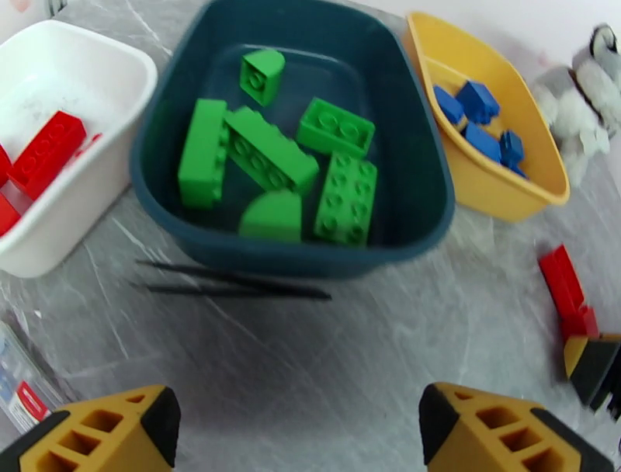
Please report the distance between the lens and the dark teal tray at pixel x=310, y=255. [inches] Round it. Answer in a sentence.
The z-distance from the camera to the dark teal tray at pixel x=310, y=255 is 5 in.

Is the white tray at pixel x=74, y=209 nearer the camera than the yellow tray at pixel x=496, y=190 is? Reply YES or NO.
YES

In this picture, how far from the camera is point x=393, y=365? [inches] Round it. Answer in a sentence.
From where the picture was taken, point x=393, y=365 is about 7 in away.

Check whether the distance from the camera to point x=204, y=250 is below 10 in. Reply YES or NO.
YES

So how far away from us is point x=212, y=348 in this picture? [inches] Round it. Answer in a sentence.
Point x=212, y=348 has a depth from the camera of 6 in.

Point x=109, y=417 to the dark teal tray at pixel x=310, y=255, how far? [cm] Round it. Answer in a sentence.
The distance separating point x=109, y=417 and the dark teal tray at pixel x=310, y=255 is roughly 9 cm.

